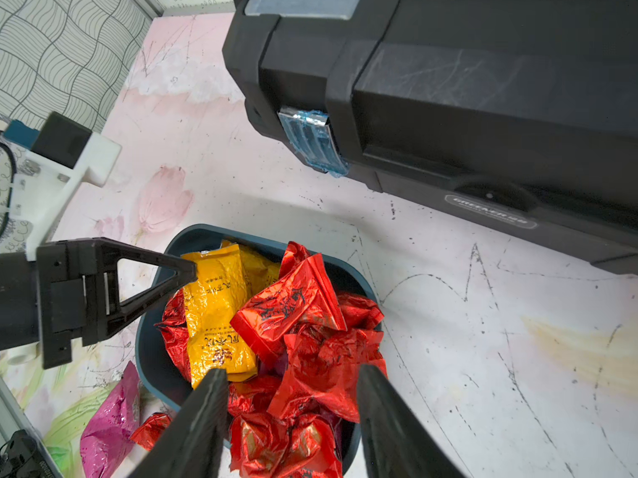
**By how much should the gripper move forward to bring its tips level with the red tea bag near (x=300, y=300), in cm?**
Something like 10.7 centimeters.

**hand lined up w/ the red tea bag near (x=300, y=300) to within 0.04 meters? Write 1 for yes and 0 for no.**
0

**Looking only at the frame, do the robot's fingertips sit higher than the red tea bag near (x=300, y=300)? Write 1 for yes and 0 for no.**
0.

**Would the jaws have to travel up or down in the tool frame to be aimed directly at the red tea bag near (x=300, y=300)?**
It's down in the gripper's frame.

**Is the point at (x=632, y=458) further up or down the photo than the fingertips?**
The point at (x=632, y=458) is further down in the photo.

